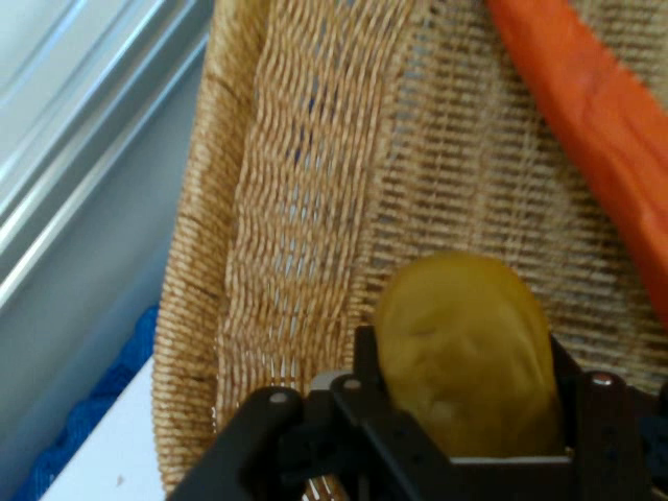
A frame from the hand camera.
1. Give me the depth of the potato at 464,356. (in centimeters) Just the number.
14.6
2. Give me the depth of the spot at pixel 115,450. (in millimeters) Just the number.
299
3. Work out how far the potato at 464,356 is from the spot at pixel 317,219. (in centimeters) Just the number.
11.2
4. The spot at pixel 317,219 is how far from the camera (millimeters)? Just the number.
246
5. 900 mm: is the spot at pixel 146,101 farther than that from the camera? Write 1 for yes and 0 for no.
0
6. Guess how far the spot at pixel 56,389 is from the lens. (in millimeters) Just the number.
521
